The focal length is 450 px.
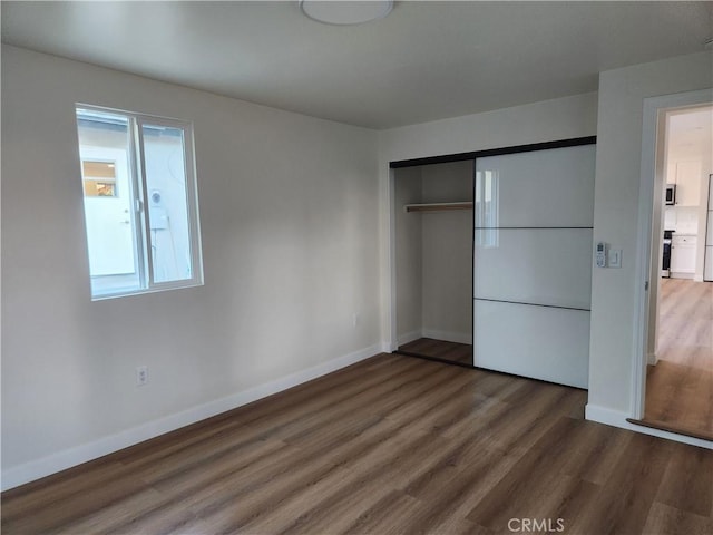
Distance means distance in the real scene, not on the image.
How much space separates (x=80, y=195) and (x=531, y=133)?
3.39m

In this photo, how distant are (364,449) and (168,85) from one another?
275 centimetres

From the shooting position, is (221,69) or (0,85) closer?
(0,85)

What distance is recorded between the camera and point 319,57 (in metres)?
2.59

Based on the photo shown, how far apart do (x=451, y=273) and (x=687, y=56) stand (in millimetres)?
2958

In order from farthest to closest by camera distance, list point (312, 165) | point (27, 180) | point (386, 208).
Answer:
point (386, 208)
point (312, 165)
point (27, 180)

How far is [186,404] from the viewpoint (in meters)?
3.26

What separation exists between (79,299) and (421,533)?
230 centimetres

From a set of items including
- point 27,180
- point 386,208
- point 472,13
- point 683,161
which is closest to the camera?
point 472,13

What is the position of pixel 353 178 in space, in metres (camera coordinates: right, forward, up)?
(-0.03, 4.54, 0.89)

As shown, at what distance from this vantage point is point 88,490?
246 centimetres

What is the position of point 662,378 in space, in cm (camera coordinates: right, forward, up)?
(265, 390, -96)

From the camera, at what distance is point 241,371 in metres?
3.59

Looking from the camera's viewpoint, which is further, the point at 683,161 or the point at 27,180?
the point at 683,161

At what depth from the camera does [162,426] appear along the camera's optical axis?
10.2 ft

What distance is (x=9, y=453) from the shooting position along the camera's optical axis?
246 cm

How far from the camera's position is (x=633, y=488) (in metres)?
2.40

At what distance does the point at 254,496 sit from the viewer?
7.87 feet

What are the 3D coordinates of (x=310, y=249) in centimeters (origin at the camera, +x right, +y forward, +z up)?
(-42, 411, 17)

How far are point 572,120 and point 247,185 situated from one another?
263 cm

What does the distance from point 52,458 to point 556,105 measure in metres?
4.29

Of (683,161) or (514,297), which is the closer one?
(514,297)

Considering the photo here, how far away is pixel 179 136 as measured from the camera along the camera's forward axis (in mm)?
3232
